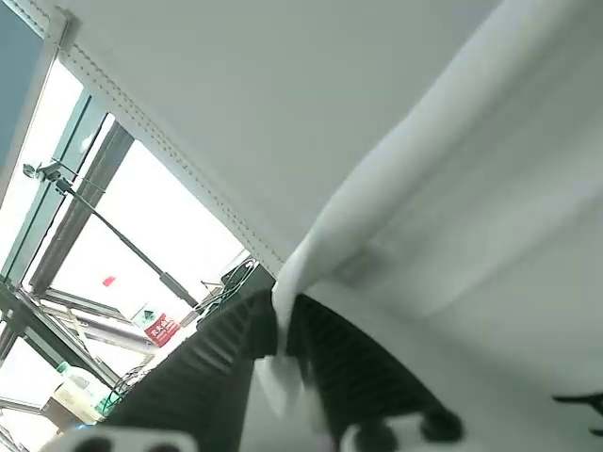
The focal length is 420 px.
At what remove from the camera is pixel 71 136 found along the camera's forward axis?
242.6 centimetres

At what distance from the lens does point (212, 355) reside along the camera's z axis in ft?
0.325

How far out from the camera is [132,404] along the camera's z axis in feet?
0.276

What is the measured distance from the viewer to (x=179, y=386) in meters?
0.089

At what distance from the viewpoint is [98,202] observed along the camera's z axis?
8.717 feet

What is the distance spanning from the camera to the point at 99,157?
2510mm

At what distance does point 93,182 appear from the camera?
2599 mm

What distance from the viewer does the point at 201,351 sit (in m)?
0.100
